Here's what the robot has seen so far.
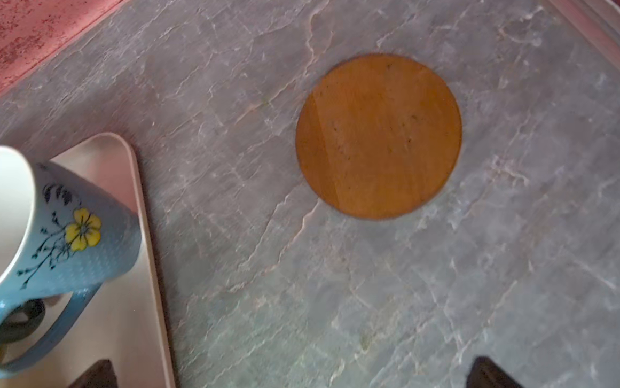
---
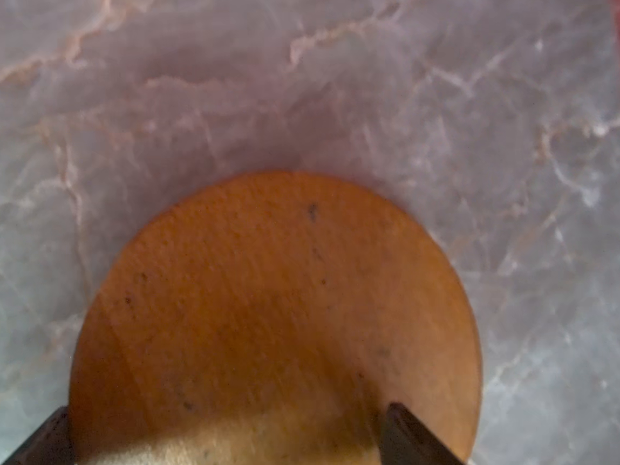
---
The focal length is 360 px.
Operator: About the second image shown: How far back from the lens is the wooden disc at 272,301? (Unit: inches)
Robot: around 4 inches
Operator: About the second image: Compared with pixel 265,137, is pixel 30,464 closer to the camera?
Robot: yes
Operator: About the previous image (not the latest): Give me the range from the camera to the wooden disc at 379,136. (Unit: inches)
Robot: around 10 inches
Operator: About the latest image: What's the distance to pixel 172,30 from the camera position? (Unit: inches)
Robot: around 3 inches
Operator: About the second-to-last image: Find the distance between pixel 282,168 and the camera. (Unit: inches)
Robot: around 11 inches
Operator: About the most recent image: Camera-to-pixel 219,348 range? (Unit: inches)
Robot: around 3 inches
